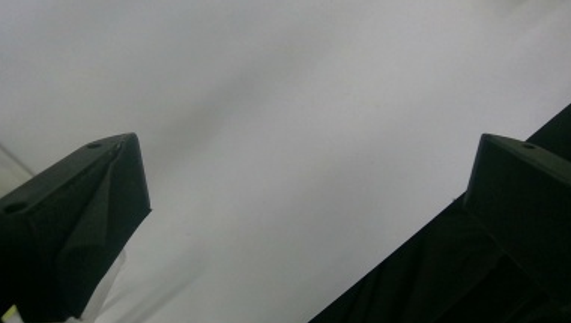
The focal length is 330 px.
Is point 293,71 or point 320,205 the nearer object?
point 293,71

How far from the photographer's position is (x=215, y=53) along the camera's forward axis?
18.9 centimetres

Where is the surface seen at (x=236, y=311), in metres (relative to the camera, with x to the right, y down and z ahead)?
(-0.034, 0.105, 0.227)

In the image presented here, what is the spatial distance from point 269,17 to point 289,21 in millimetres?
12

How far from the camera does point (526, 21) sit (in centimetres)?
23.3

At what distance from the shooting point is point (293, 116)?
0.208 meters

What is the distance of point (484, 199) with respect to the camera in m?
0.085

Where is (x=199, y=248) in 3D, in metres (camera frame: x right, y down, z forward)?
(-0.056, 0.057, 0.212)

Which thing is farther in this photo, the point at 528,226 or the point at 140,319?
the point at 140,319

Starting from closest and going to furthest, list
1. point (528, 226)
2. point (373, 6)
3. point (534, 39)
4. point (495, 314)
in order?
point (528, 226)
point (373, 6)
point (534, 39)
point (495, 314)

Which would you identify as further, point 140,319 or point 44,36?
point 140,319

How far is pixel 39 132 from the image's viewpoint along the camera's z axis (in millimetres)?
177

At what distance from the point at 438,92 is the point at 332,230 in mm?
123

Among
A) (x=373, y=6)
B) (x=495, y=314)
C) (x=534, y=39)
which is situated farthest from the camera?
(x=495, y=314)

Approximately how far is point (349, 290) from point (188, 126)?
21.4cm

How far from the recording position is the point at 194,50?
0.187 m

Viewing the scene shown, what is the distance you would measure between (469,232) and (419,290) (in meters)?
0.073

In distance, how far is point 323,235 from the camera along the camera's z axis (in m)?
0.230

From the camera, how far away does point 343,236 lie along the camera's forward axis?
0.768 feet

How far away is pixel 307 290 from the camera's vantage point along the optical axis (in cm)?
23.6

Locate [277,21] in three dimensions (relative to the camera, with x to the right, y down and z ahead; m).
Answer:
(-0.005, -0.083, 0.194)

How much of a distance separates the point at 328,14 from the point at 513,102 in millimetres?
161

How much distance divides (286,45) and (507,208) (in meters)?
0.155
